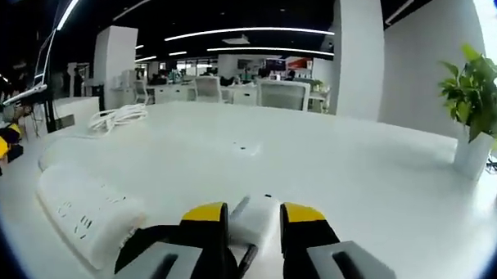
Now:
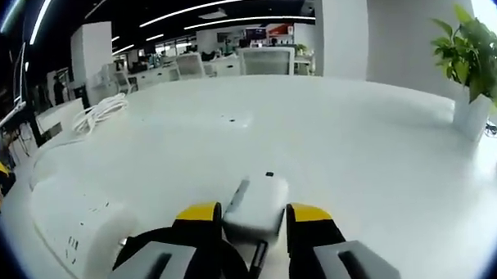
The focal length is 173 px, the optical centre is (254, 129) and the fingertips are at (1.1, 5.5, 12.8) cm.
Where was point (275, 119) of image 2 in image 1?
[282, 151]
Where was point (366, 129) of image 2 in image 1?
[366, 168]
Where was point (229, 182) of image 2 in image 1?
[232, 197]
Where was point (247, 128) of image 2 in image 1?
[254, 157]
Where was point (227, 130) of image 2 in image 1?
[236, 155]
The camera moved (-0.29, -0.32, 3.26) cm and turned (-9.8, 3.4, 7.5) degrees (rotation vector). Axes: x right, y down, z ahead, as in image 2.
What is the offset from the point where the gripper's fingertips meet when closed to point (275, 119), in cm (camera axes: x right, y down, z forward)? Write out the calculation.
Same point in image 1: (282, 151)
Lens distortion: small
Without the rotation = (282, 151) rotated by (9.8, -3.4, -7.5) degrees = (272, 118)
Shift in x = 272 - 275 = -3 px, too small to triangulate
Depth by eye ≈ 33.0 cm
Right of the camera = (x - centre x) · depth / focal length = (275 - 254) · 33.0 / 173 = 4.0 cm
Down from the camera = (y - centre y) · depth / focal length = (119 - 129) · 33.0 / 173 = -1.9 cm
Offset = (right, down, depth) - fingertips = (4.0, -1.9, 33.0) - (1.1, 5.5, 12.8) = (2.9, -7.4, 20.2) cm
Between the fingers? no
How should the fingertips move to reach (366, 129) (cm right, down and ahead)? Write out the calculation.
Same point in image 1: (366, 168)
Lens distortion: too large to triangulate
Depth by eye ≈ 27.4 cm
Right of the camera ≈ 20.7 cm
Down from the camera ≈ 0.0 cm
Offset = (right, down, depth) - fingertips = (20.7, 0.0, 27.4) - (1.1, 5.5, 12.8) = (19.6, -5.5, 14.6) cm
Between the fingers? no
